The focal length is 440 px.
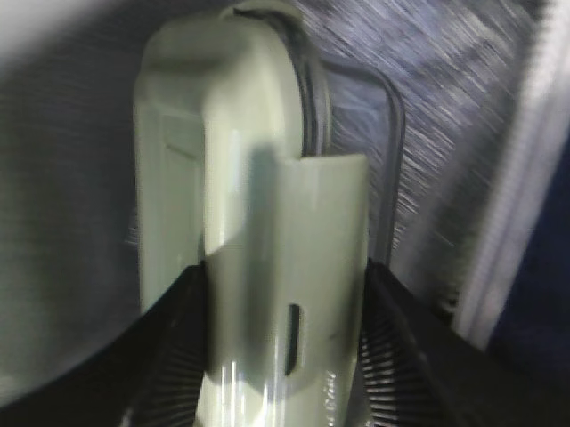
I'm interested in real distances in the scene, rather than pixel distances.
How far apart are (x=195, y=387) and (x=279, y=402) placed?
0.070 feet

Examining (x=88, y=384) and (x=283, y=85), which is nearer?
(x=88, y=384)

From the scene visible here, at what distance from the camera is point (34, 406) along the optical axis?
60 mm

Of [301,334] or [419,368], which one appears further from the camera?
[301,334]

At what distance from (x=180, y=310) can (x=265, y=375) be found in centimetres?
2.9

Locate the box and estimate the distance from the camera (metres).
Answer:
(258, 222), 0.098 metres

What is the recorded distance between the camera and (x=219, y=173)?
99 mm

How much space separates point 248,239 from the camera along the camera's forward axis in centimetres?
10.0

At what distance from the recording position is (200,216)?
119 mm

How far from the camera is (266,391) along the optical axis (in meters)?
0.105

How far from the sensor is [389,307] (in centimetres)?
9.0

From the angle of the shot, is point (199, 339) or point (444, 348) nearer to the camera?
point (444, 348)

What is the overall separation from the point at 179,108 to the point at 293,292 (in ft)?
0.189

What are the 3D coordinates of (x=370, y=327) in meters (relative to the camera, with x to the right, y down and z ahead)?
(0.019, 0.030, 0.101)

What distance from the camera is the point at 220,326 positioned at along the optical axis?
107 millimetres

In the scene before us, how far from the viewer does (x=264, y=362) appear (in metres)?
0.103

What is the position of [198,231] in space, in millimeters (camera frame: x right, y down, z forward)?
(-25, 10, 121)

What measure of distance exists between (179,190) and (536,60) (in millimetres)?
208
